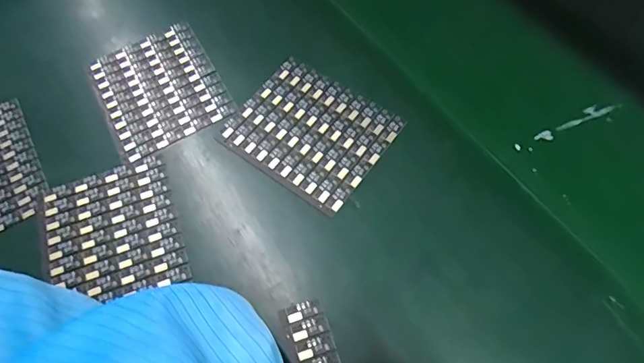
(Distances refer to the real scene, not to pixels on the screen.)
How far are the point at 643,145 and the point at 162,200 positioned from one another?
1.051ft

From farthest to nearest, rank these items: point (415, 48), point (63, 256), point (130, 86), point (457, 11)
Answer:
point (457, 11), point (415, 48), point (130, 86), point (63, 256)

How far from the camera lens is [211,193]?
0.293m

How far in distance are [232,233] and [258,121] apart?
83 mm

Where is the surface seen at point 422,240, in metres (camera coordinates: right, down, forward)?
(0.059, 0.035, 0.274)

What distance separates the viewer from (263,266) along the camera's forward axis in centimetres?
27.2

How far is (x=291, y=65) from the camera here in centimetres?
33.9

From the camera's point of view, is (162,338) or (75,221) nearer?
(162,338)

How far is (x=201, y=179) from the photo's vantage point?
299mm

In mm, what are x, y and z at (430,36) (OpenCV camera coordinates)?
(99, -133, 421)

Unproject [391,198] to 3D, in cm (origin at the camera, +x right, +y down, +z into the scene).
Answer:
(4.3, 1.0, 28.6)

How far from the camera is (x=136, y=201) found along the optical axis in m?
0.297

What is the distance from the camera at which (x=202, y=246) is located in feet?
0.920

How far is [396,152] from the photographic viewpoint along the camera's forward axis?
30.1 cm

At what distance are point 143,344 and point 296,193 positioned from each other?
0.447 feet

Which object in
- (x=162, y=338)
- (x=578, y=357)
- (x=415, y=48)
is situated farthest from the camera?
(x=415, y=48)

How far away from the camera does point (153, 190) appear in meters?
0.300

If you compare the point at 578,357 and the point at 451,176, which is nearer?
the point at 578,357

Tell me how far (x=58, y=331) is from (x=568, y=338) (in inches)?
9.60

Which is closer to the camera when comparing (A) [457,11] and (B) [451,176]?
(B) [451,176]

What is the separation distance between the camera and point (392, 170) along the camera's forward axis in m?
0.295

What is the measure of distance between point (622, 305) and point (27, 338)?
28.8 centimetres

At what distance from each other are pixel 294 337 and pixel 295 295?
0.077ft
